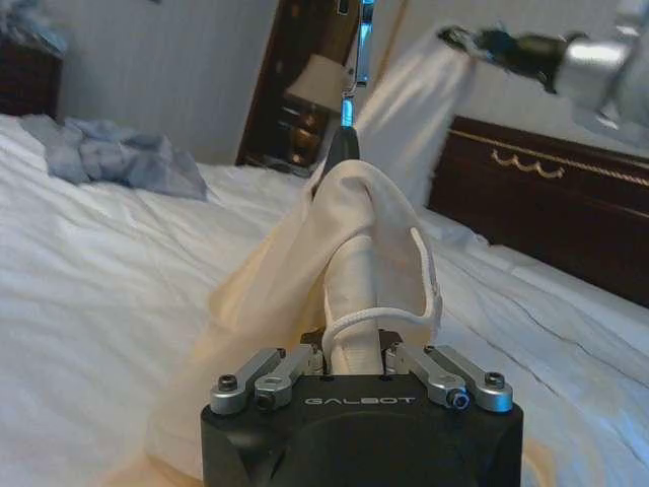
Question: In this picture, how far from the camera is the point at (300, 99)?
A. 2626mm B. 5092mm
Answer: A. 2626mm

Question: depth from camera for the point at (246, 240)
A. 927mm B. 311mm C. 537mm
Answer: A. 927mm

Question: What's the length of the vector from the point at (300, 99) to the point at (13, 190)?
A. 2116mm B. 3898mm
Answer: A. 2116mm

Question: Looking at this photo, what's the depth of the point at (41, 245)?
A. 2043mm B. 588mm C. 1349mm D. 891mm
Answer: B. 588mm

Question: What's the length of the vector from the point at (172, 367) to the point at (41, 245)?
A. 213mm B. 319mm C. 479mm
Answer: B. 319mm

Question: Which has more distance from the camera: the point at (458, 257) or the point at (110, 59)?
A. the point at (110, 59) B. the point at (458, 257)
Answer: A. the point at (110, 59)

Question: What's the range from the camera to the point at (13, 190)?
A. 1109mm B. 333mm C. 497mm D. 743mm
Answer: D. 743mm

